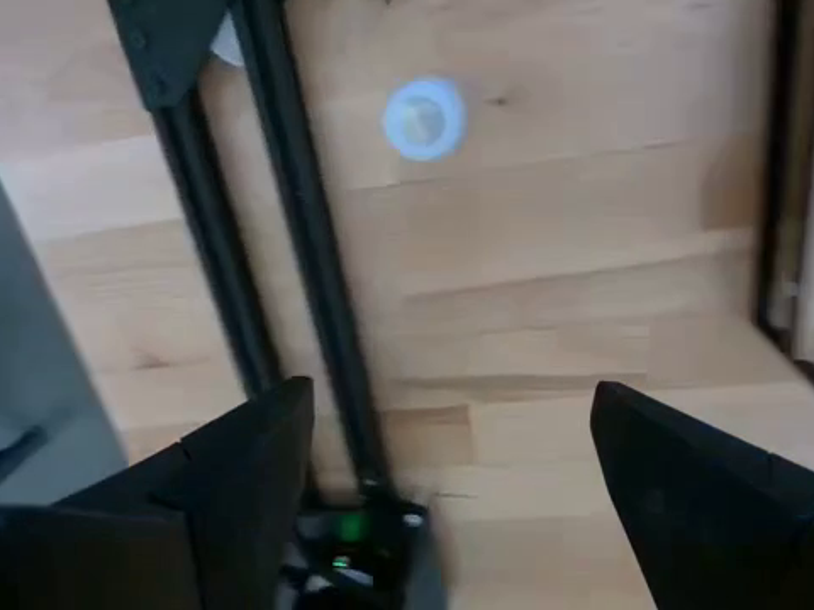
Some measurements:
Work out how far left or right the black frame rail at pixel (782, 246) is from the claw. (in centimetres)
right: 17.1 cm
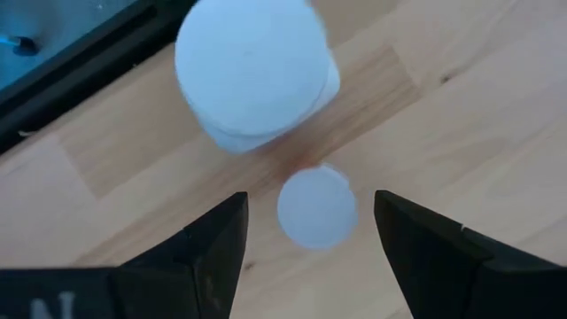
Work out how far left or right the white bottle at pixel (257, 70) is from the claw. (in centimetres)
left: 1.6 cm
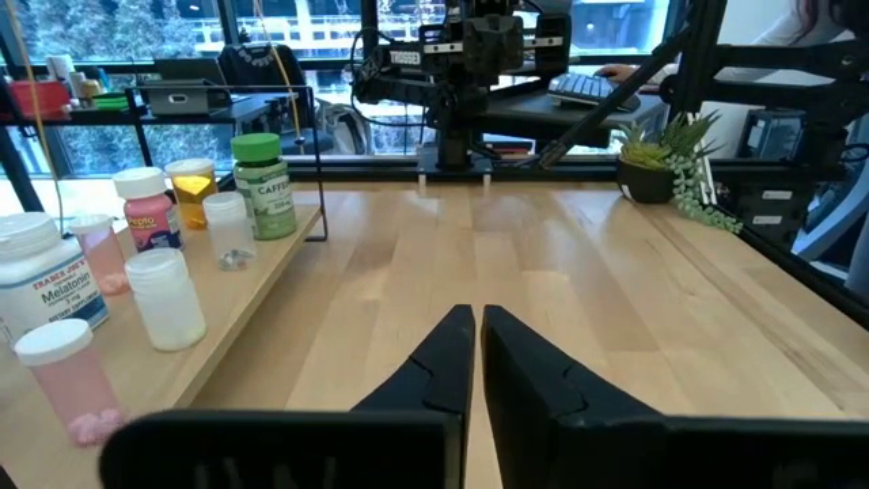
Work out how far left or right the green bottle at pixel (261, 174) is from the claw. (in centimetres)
left: 18.3 cm
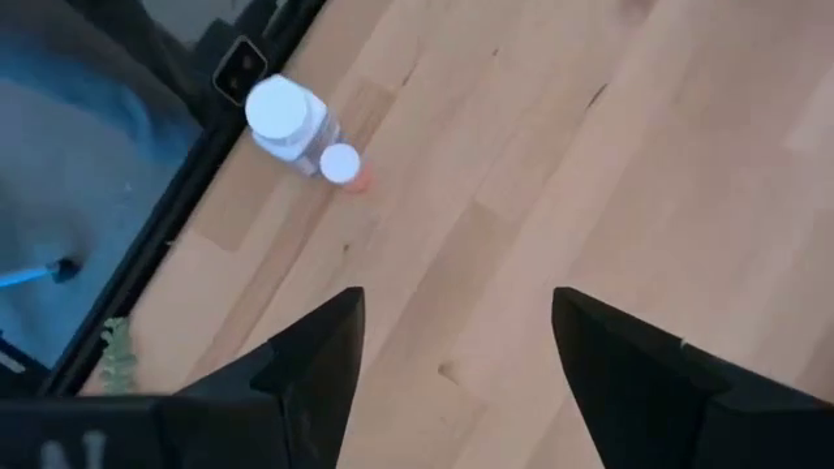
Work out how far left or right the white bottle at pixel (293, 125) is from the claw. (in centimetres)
left: 8.6 cm
